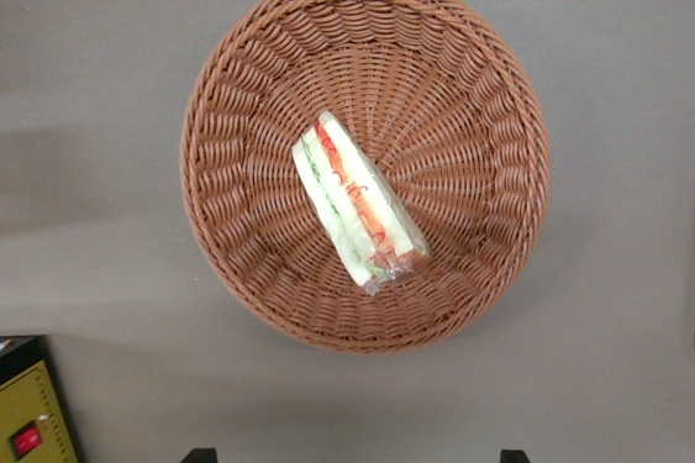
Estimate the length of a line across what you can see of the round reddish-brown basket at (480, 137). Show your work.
Physical size ≈ 29.1 cm
Edges: (182, 176), (548, 176)
Size in pixels = 548 - 182 = 366 px
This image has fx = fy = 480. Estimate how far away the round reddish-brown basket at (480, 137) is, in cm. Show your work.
Distance from the camera = focal length × physical size / size in pixels = 480 × 29.1 / 366 = 38.2 cm
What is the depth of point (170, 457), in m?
0.541
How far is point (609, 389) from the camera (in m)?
0.498
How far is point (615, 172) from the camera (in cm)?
42.4
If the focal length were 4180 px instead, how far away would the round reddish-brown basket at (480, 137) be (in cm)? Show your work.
Distance from the camera = focal length × physical size / size in pixels = 4180 × 29.1 / 366 = 332.3 cm
